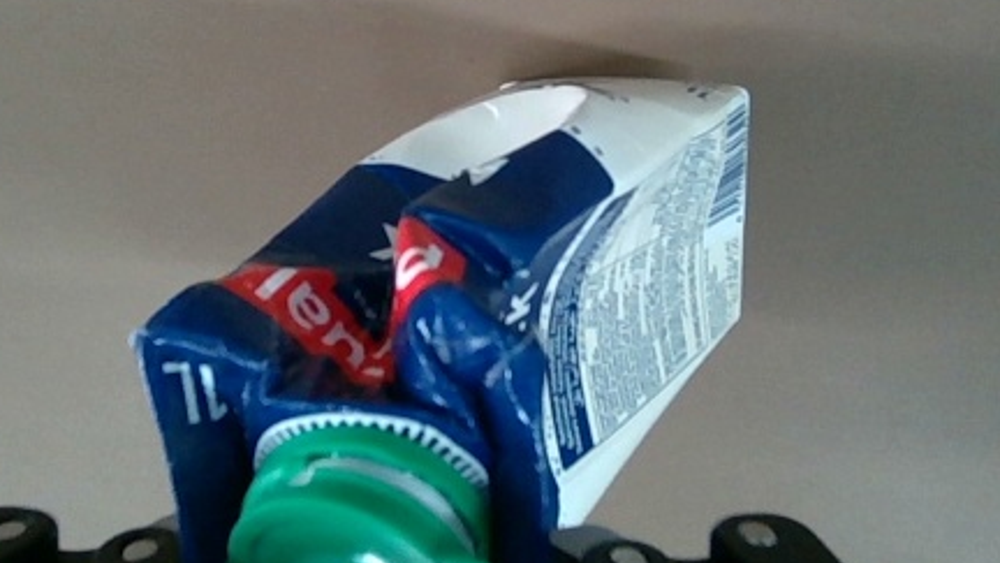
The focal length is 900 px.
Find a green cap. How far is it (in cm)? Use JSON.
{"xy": [357, 550], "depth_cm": 9.3}
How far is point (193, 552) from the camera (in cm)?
10.6
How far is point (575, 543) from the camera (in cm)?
12.0
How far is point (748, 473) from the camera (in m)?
0.359
